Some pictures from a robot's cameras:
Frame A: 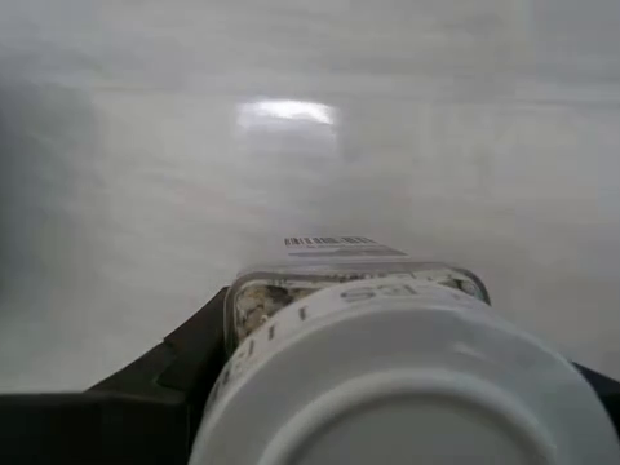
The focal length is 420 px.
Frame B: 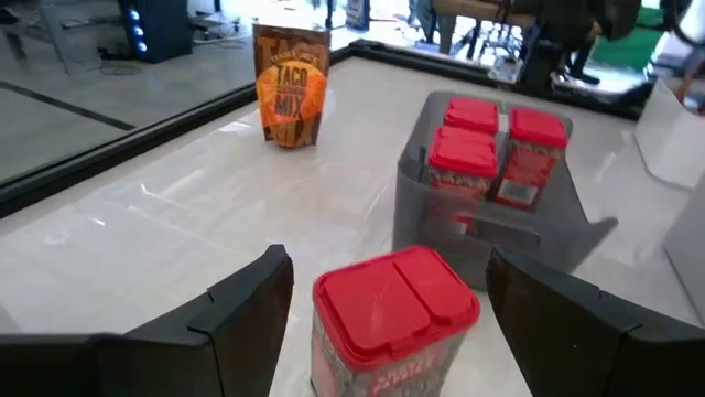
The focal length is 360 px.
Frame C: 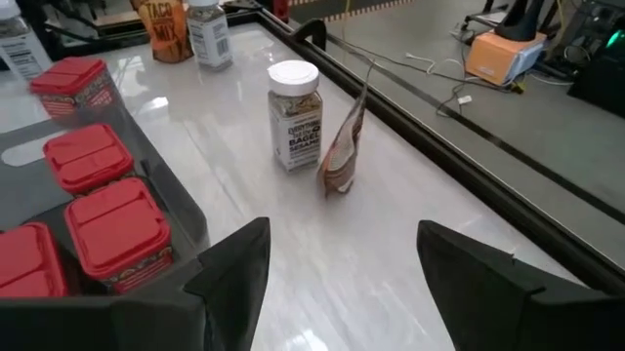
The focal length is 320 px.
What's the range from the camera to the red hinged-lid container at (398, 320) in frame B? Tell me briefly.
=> 14.4 cm, roughly.
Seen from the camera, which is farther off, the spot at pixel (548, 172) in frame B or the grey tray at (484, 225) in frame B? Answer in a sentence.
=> The spot at pixel (548, 172) in frame B is the more distant one.
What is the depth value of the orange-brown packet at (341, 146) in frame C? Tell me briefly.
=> About 28.9 cm.
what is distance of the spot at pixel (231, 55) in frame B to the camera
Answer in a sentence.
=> The camera is 357.4 cm from the spot at pixel (231, 55) in frame B.
